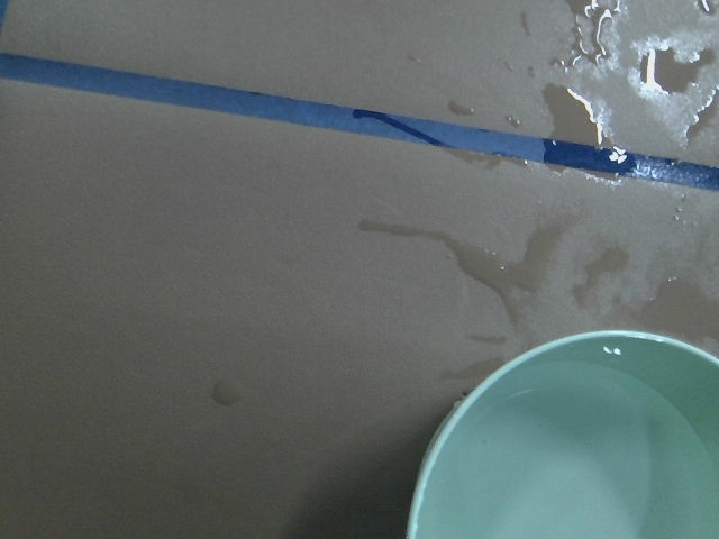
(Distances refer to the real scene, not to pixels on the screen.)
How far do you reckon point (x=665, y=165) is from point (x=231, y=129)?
16.7 centimetres.
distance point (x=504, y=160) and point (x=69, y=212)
15.8 centimetres.
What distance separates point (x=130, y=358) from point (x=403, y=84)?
13.9 centimetres.
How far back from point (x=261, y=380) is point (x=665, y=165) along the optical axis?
2.7 centimetres.
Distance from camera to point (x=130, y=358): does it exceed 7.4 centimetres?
Yes.
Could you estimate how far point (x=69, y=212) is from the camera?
17.9 centimetres.
